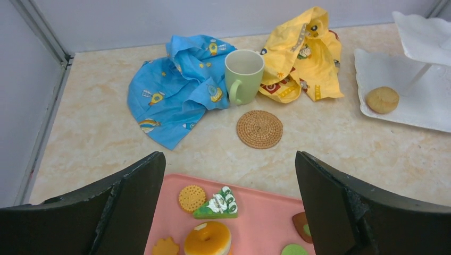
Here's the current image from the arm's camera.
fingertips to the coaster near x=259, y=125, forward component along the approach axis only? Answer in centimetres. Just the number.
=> 24.2
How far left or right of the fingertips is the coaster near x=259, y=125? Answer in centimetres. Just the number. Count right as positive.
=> 6.4
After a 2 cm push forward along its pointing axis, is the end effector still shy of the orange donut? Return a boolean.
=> False
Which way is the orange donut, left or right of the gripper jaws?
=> left
